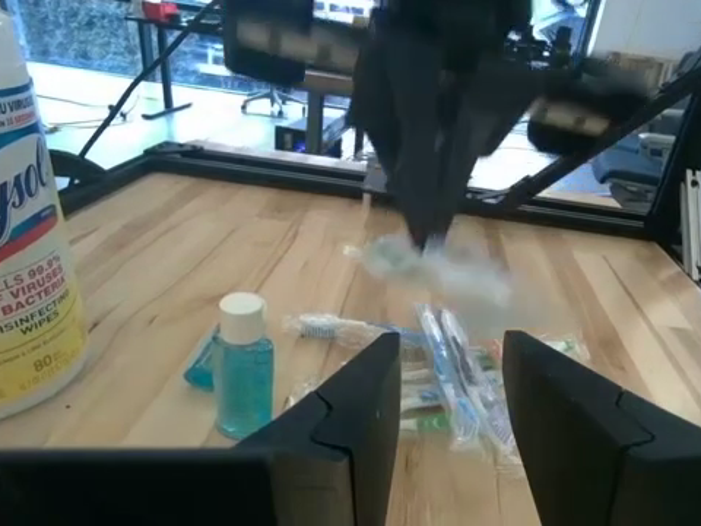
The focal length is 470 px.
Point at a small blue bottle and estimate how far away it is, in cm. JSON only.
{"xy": [243, 348], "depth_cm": 25.5}
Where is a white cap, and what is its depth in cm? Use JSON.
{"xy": [243, 304], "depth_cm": 25.3}
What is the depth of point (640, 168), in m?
2.48
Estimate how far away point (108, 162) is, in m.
0.61
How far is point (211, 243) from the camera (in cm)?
49.8
